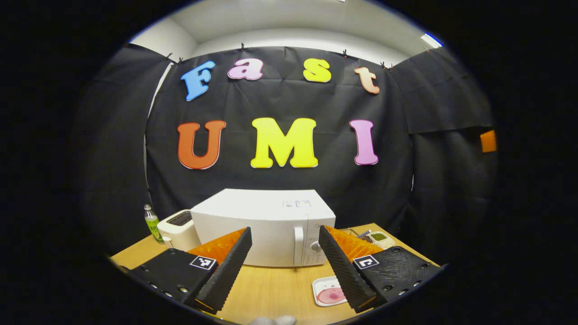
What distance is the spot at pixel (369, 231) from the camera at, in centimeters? 34.8
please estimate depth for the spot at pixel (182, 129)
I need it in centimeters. 62.7
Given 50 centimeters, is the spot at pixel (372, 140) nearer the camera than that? Nope
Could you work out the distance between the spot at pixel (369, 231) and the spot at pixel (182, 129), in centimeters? 99.6
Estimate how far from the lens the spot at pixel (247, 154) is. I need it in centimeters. 69.1
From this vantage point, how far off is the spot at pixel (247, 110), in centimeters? 69.3
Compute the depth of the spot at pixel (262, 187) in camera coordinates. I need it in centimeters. 69.9
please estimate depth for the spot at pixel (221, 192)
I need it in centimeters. 50.4
